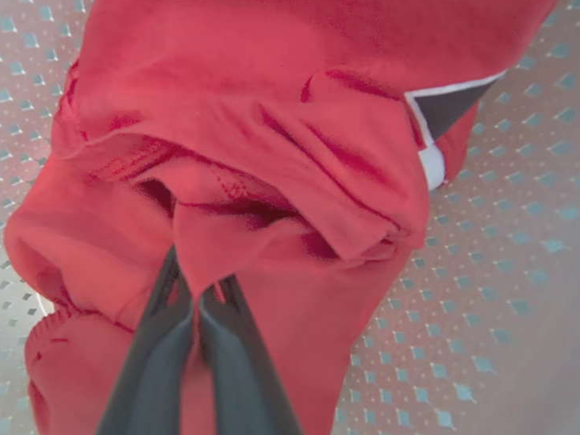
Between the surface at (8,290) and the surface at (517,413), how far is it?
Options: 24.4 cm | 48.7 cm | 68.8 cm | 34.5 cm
24.4 cm
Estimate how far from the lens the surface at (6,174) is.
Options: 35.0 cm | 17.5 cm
17.5 cm
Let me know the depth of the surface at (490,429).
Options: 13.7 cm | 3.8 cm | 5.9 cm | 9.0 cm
13.7 cm
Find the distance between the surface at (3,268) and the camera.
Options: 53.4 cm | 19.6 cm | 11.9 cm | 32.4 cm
19.6 cm
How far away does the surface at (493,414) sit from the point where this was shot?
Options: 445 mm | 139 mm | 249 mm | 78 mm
139 mm
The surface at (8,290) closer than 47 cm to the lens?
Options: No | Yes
Yes
